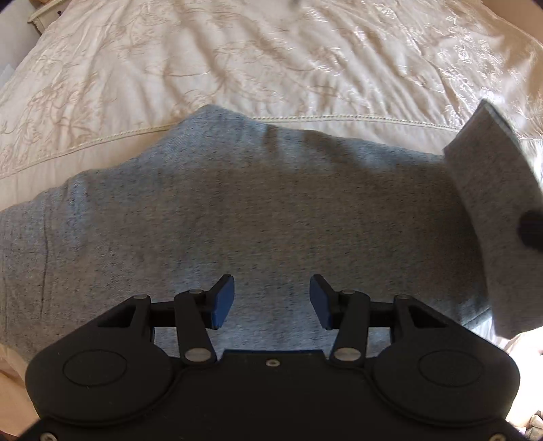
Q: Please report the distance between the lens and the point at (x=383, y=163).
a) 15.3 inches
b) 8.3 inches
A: b) 8.3 inches
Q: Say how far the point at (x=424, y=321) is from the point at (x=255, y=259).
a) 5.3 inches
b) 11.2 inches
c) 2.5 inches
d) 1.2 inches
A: a) 5.3 inches
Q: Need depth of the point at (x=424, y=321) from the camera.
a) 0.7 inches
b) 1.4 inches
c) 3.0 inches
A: c) 3.0 inches
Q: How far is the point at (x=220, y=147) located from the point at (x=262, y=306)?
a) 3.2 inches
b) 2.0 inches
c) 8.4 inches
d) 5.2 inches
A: d) 5.2 inches
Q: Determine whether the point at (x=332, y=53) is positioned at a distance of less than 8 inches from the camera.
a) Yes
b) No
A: b) No
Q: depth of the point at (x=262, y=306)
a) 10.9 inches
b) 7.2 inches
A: b) 7.2 inches
